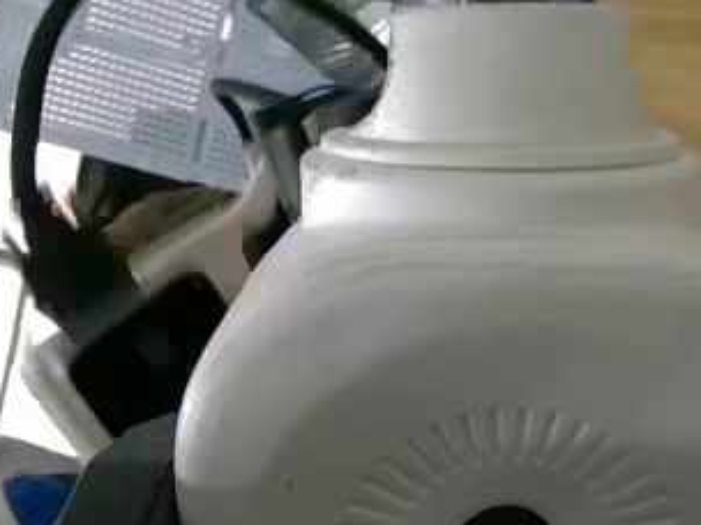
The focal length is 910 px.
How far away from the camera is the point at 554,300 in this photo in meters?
0.067

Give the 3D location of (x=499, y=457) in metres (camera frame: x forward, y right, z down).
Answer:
(0.070, 0.012, 0.016)

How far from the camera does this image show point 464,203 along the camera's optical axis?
0.072 metres

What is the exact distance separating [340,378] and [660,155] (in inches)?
1.26

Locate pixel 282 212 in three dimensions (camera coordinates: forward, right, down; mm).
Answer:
(235, -17, -12)

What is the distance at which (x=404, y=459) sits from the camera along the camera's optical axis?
70mm

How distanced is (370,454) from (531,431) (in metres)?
0.013

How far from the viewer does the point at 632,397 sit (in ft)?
0.223

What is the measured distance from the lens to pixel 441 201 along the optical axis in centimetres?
7.3

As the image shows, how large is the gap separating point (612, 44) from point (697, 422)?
31 mm

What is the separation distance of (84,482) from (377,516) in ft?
0.081

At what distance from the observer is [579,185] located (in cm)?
7.1

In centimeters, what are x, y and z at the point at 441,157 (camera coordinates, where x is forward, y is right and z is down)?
(7.3, 0.7, -0.8)

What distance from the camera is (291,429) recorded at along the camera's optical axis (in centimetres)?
6.9

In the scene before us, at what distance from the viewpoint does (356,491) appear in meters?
0.071

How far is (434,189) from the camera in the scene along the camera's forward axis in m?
0.073
